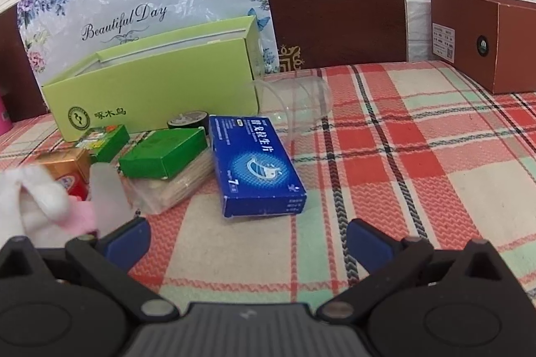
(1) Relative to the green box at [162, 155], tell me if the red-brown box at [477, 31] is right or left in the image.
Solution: Right
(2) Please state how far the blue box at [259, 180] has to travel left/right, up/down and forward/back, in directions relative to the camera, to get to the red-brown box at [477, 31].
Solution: Right: 0.272 m, up: 0.162 m and forward: 0.071 m
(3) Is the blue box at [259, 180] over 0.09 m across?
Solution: No
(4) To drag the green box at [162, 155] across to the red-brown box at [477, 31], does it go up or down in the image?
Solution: Up
